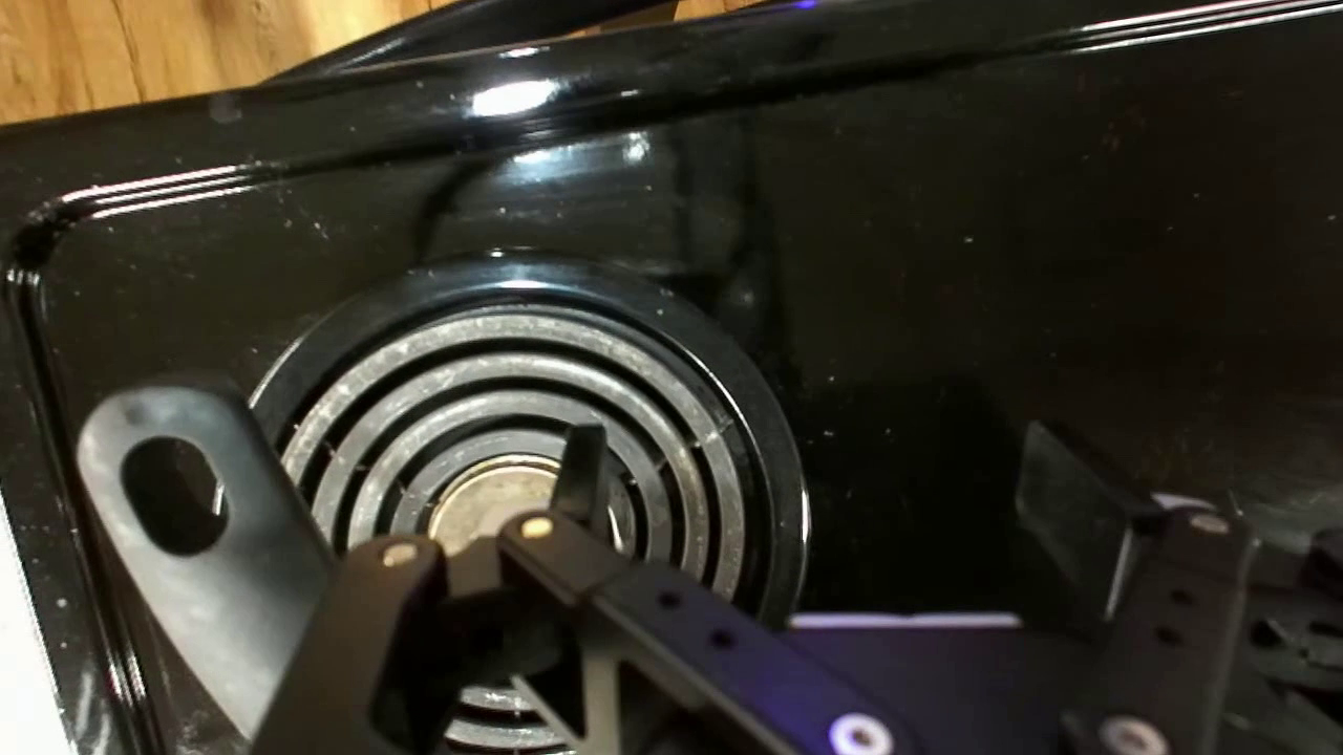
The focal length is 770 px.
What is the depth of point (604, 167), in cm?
24.2
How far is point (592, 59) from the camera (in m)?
0.234
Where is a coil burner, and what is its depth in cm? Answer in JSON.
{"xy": [426, 396], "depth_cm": 23.2}
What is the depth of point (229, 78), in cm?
107.3
